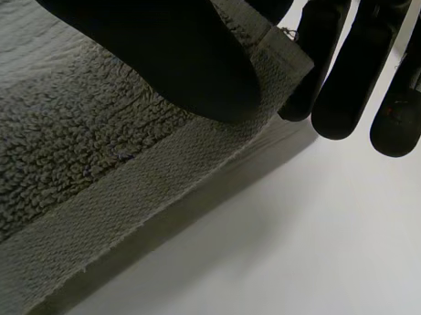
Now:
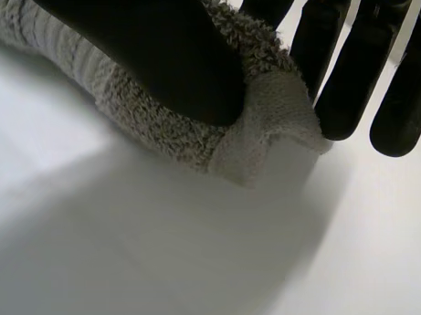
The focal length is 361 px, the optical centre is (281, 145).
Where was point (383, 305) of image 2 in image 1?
out of view
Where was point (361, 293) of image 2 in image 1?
out of view
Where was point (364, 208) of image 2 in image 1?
out of view
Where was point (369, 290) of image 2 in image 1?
out of view
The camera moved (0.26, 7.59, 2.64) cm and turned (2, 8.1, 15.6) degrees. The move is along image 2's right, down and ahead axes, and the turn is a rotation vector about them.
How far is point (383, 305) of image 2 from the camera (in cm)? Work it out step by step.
In image 1: out of view, so can't triangulate
Depth by eye ≈ 17.6 cm
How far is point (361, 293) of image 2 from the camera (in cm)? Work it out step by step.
In image 1: out of view, so can't triangulate
Depth by eye ≈ 17.2 cm
